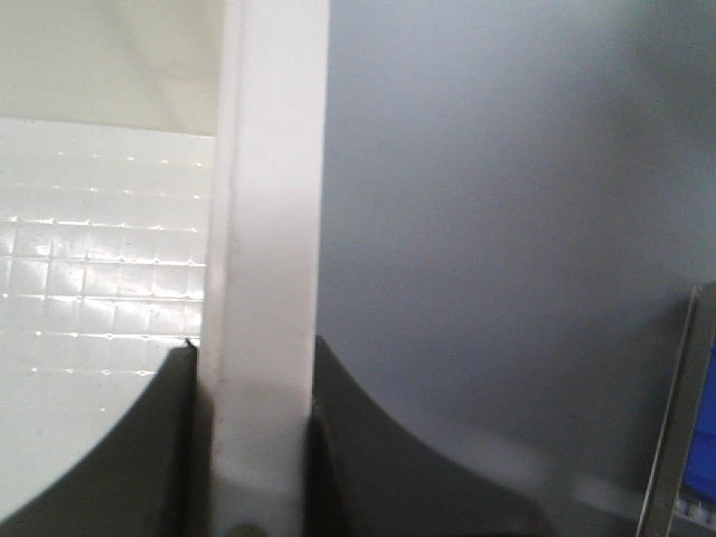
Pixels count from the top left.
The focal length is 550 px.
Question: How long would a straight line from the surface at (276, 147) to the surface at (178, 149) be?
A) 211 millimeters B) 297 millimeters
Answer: A

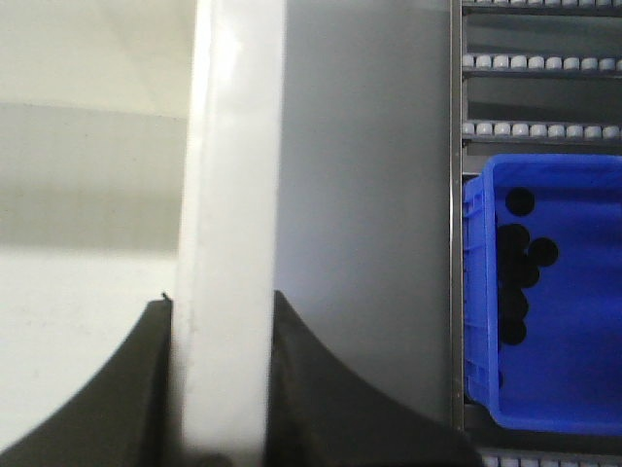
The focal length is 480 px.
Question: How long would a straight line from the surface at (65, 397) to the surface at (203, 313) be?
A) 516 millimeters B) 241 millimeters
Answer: B

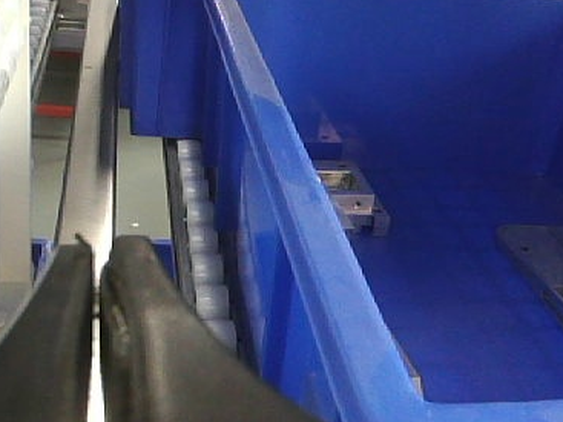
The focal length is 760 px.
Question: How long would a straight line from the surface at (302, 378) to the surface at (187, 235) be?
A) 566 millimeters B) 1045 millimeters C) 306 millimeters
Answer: C

